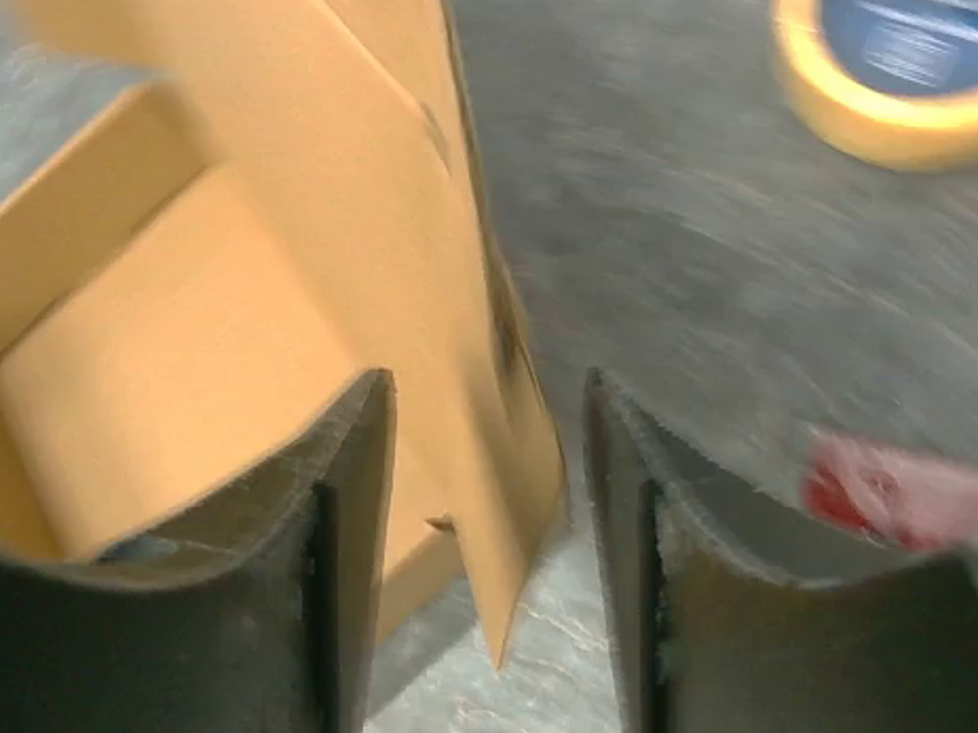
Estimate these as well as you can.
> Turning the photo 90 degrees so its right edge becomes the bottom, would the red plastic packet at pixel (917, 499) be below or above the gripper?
below
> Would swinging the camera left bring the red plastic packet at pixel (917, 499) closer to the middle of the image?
no
